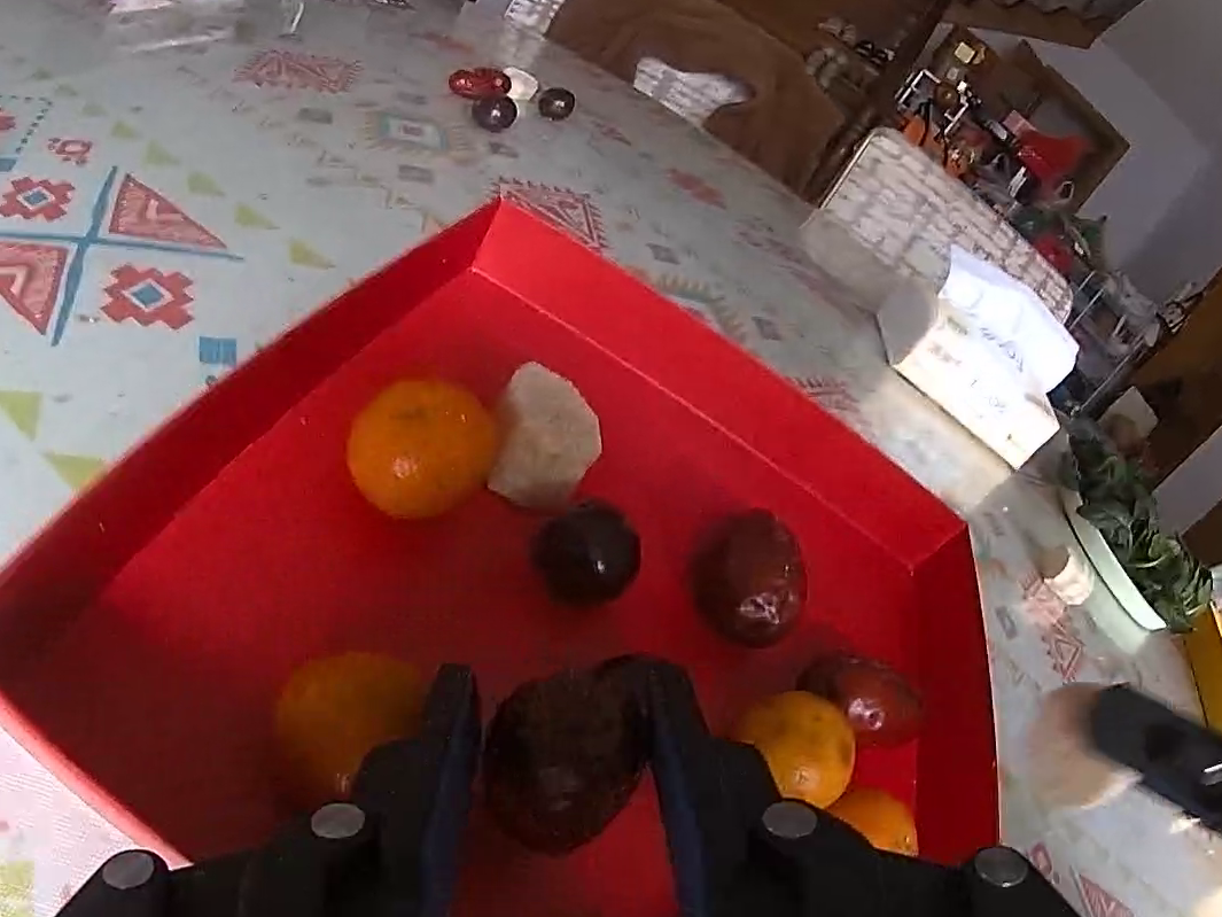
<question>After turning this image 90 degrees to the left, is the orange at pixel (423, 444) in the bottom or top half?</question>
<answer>bottom</answer>
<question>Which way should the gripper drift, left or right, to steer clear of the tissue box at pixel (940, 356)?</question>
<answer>left</answer>
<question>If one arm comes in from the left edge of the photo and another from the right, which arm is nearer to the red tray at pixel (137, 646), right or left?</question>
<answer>left</answer>
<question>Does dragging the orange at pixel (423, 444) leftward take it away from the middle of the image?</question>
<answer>yes</answer>
